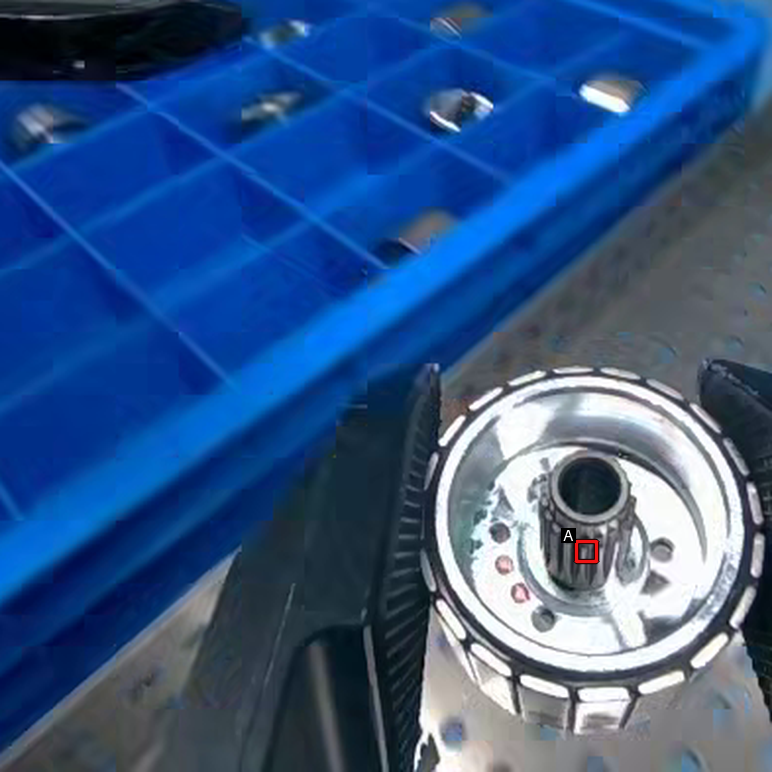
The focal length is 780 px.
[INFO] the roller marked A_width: 3.5 cm
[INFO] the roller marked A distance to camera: 7.8 cm
